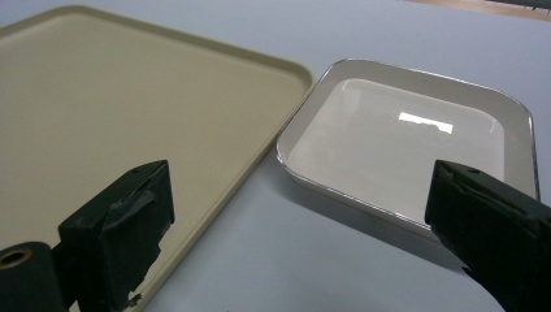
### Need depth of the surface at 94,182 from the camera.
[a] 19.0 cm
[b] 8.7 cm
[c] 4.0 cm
a

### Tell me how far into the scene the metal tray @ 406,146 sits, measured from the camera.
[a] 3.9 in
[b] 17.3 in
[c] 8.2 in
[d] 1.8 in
c

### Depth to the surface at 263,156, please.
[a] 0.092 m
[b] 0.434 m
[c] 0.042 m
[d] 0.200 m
d

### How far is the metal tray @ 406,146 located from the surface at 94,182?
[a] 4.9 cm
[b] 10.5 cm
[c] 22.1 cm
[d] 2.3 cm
c

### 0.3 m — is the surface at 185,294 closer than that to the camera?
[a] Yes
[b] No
a

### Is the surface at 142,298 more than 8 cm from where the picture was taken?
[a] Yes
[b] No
a

